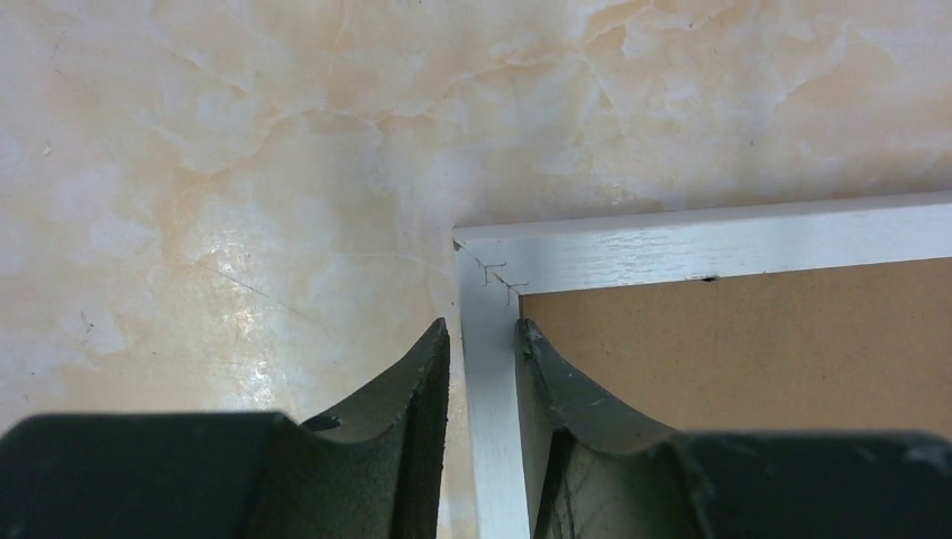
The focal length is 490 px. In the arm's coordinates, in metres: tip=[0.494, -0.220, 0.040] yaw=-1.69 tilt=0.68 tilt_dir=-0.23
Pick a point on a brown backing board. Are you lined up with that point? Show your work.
Brown backing board: at (802, 348)
Spot straight below the gripper: (484, 332)
Error right in the image ≈ 0.106 m
Error up in the image ≈ -0.008 m
Image right, in the arm's axes = (cos(yaw), sin(yaw)) = (cos(-1.69), sin(-1.69)) = (-0.119, -0.993)
Image up, in the arm's axes = (-sin(yaw), cos(yaw)) = (0.993, -0.119)
Move = error right × image right + error up × image up = 0.106 × (-0.119, -0.993) + (-0.008) × (0.993, -0.119) = (-0.021, -0.104) m
Goal = tip + move = (0.494, -0.220) + (-0.021, -0.104) = (0.473, -0.324) m
Distance to move = √((-0.021)² + (-0.104)²) = 0.106 m
Lined up (within 0.02 m)? 0.106 ≥ 0.02, so no
